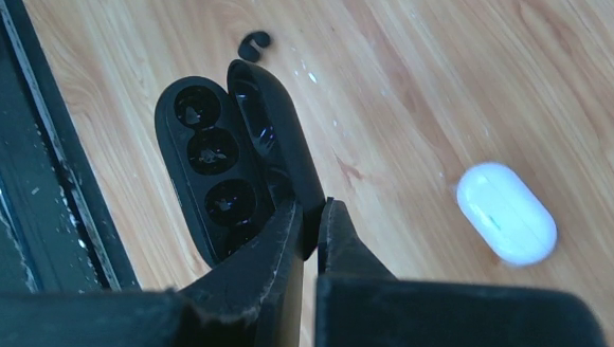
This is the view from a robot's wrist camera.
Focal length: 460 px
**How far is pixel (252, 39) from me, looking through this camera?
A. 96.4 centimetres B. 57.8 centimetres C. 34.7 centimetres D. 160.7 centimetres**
C. 34.7 centimetres

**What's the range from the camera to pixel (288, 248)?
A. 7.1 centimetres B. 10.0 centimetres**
B. 10.0 centimetres

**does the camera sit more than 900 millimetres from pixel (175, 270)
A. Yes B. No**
B. No

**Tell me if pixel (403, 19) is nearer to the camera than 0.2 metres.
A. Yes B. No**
B. No

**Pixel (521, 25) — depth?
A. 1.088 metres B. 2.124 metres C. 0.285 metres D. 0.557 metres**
C. 0.285 metres

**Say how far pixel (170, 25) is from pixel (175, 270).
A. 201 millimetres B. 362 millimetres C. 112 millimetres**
A. 201 millimetres

